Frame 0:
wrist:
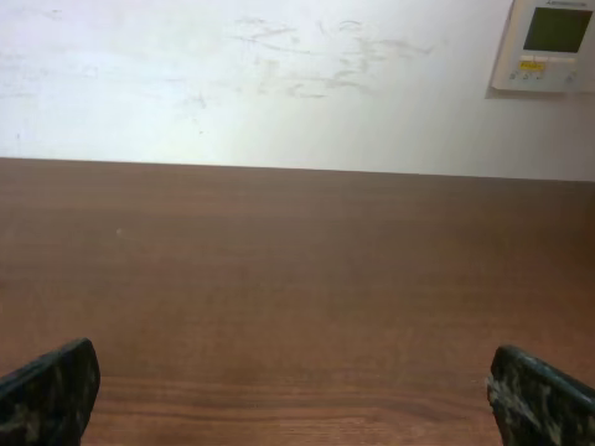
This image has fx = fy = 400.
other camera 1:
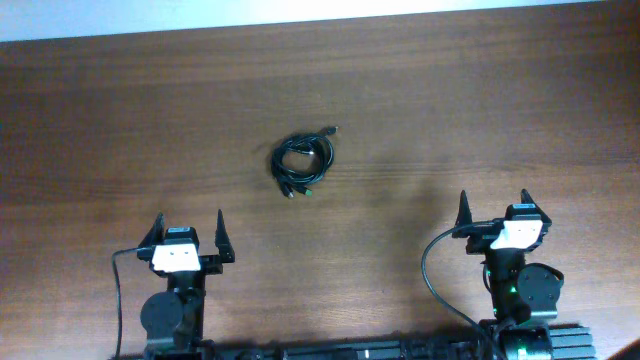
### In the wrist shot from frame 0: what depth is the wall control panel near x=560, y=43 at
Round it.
Estimated at 0.54 m.

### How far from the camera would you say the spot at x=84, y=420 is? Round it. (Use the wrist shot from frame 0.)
The camera is 0.09 m from the spot at x=84, y=420.

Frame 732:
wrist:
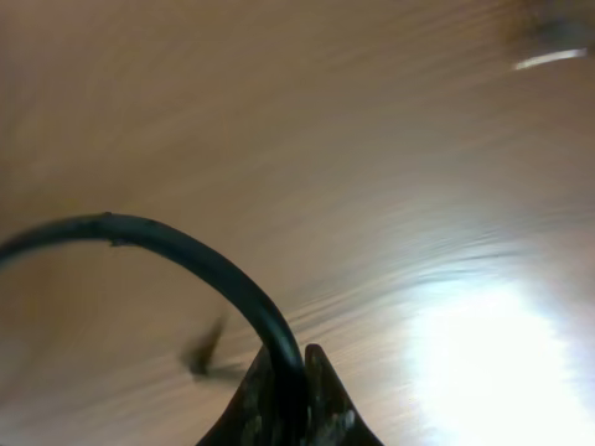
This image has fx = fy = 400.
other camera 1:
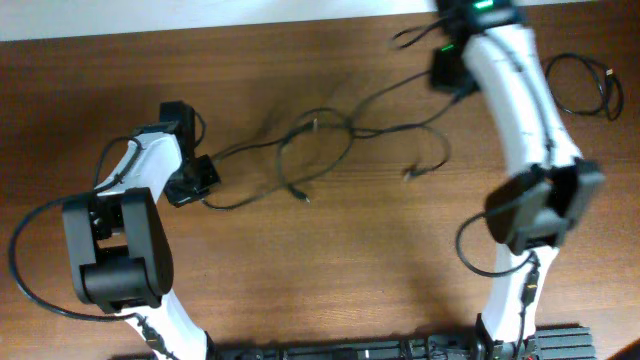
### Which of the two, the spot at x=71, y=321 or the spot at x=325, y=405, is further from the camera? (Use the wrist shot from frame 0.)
The spot at x=71, y=321 is the more distant one.

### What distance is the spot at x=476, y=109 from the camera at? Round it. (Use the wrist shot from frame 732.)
The spot at x=476, y=109 sits about 0.28 m away.

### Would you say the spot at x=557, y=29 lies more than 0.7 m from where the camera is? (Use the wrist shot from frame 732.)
no

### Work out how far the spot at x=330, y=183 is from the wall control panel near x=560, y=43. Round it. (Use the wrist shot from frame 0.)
The distance is about 0.36 m.

